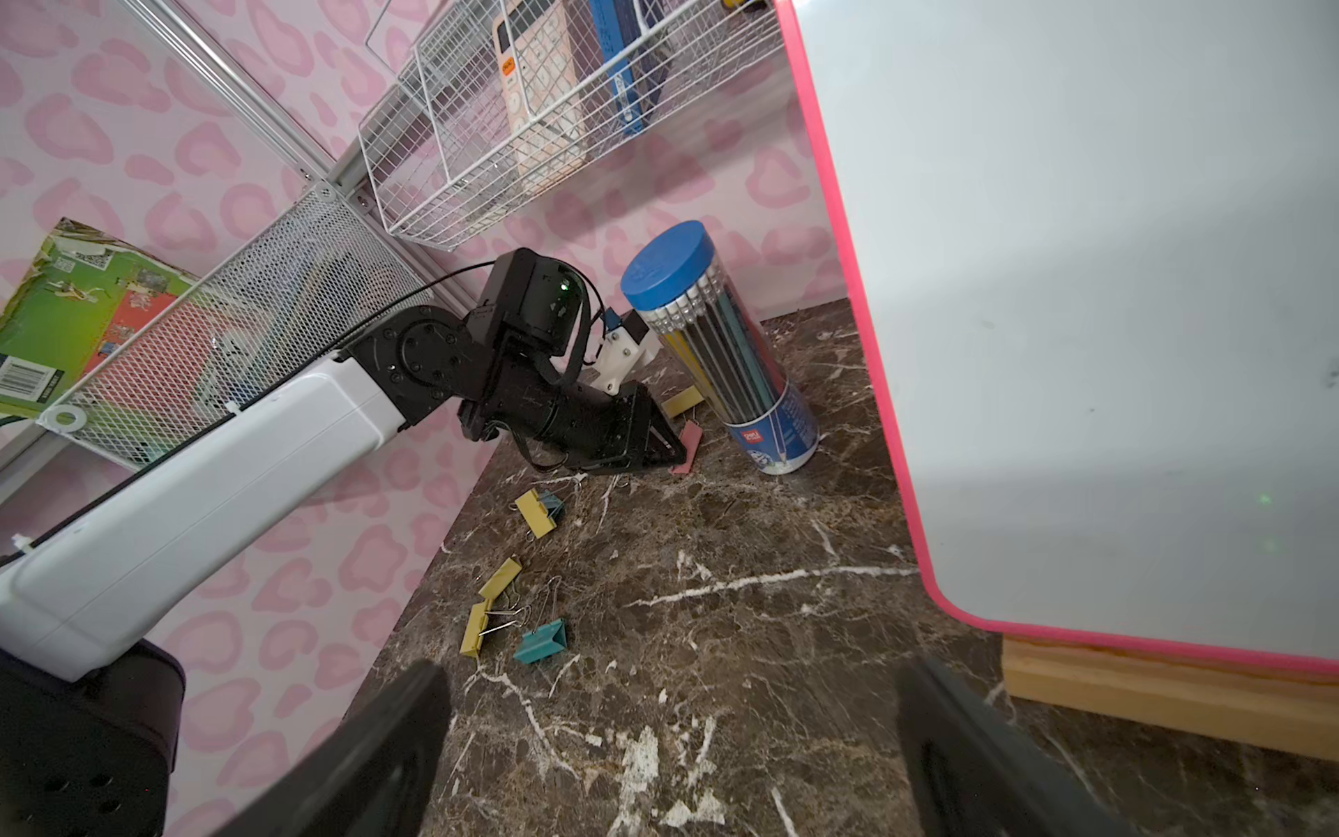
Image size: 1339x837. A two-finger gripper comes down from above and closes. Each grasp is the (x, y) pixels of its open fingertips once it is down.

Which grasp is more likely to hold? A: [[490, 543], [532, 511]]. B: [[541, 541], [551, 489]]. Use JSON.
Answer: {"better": "B", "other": "finger_hits_object"}

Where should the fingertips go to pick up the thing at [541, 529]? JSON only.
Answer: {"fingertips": [[521, 540], [561, 488]]}

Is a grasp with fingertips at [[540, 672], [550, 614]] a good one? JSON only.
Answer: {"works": true}

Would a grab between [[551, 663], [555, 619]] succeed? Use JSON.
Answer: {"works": true}

